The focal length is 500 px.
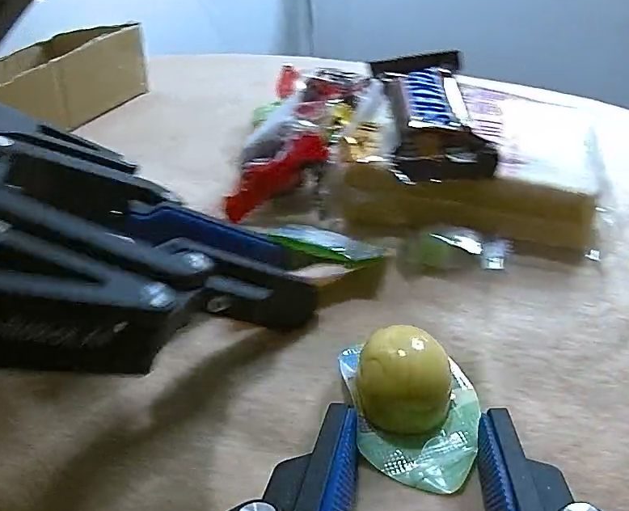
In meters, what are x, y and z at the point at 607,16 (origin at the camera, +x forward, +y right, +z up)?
(0.596, 0.420, 0.377)

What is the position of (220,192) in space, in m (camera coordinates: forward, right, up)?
(0.244, -0.047, 0.031)

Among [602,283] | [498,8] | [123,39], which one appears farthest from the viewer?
[498,8]

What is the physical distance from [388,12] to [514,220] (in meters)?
0.720

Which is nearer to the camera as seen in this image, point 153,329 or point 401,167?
point 153,329

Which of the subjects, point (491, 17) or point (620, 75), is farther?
point (491, 17)

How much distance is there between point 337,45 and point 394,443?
85.9 cm

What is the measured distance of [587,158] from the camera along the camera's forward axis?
185mm

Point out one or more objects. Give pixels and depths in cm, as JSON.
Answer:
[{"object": "yellow jelly", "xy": [406, 387], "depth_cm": 11.3}]

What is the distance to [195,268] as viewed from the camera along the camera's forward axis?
0.110m

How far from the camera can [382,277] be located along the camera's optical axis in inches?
6.95

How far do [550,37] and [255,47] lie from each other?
48.4 cm

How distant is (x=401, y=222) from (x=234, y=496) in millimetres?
123

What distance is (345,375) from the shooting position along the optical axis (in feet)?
0.459

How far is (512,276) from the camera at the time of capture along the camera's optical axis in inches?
6.77

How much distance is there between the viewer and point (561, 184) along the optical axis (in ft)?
0.569

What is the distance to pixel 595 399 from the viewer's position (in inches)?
4.82

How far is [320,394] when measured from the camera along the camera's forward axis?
0.137 meters
